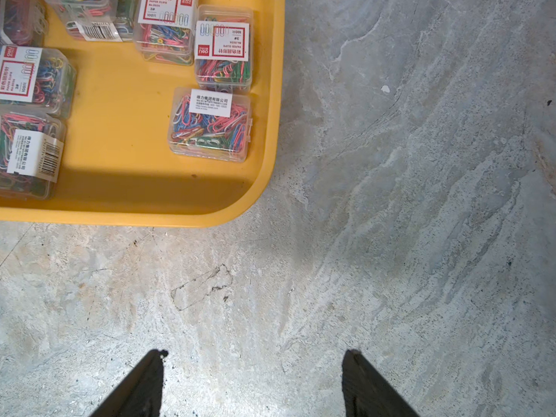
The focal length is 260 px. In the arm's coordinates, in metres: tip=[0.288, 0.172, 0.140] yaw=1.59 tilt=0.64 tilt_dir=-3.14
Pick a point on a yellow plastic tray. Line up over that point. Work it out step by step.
Yellow plastic tray: pixel (126, 182)
Going straight down, the gripper lands at: (247, 308)
Error right in the picture ≈ -0.115 m
Error up in the picture ≈ 0.106 m
Picture right, in the arm's axes = (cos(yaw), sin(yaw)) = (cos(1.59), sin(1.59)) = (-0.019, 1.000)
Picture up, in the arm's axes = (-sin(yaw), cos(yaw)) = (-1.000, -0.019)
Move = error right × picture right + error up × picture up = -0.115 × (-0.019, 1.000) + 0.106 × (-1.000, -0.019) = (-0.104, -0.117) m
Target = tip + move = (0.288, 0.172) + (-0.104, -0.117) = (0.184, 0.055) m
Length of the move = √((-0.104)² + (-0.117)²) = 0.157 m
Lined up before moving (within 0.02 m)? 0.157 ≥ 0.02, so no
